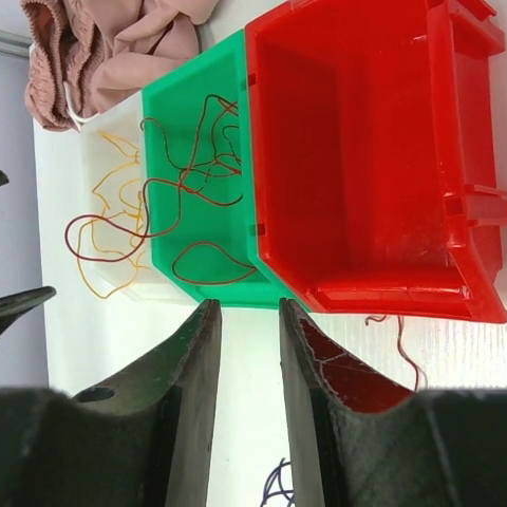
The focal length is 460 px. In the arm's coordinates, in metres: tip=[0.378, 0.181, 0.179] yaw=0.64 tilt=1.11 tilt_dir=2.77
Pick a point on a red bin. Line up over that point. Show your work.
Red bin: at (387, 210)
Spot straight below the gripper: (425, 283)
Offset right in the picture ≈ -0.045 m
Offset up in the picture ≈ 0.041 m
Picture right, in the arm's axes = (cos(yaw), sin(yaw)) = (cos(0.64), sin(0.64)) = (0.802, 0.597)
Picture up, in the arm's axes = (-sin(yaw), cos(yaw)) = (-0.597, 0.802)
Move = offset right * picture right + offset up * picture up = -0.045 * (0.802, 0.597) + 0.041 * (-0.597, 0.802) = (-0.061, 0.006) m
New position = tip + move = (0.378, 0.181) + (-0.061, 0.006) = (0.317, 0.187) m
Distance to move = sqrt((-0.061)^2 + 0.006^2) = 0.061 m
Already lined up (within 0.02 m)? 0.061 >= 0.02, so no
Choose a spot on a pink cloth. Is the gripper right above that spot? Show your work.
Pink cloth: at (113, 42)
Spot straight below the gripper: (425, 283)
Offset right in the picture ≈ -0.335 m
Offset up in the picture ≈ 0.230 m
Picture right, in the arm's axes = (cos(yaw), sin(yaw)) = (cos(0.64), sin(0.64)) = (0.802, 0.597)
Picture up, in the arm's axes = (-sin(yaw), cos(yaw)) = (-0.597, 0.802)
Move = offset right * picture right + offset up * picture up = -0.335 * (0.802, 0.597) + 0.230 * (-0.597, 0.802) = (-0.406, -0.016) m
New position = tip + move = (0.378, 0.181) + (-0.406, -0.016) = (-0.028, 0.165) m
Distance to move = sqrt((-0.406)^2 + (-0.016)^2) = 0.406 m
Lined up (within 0.02 m)? 0.406 >= 0.02, so no
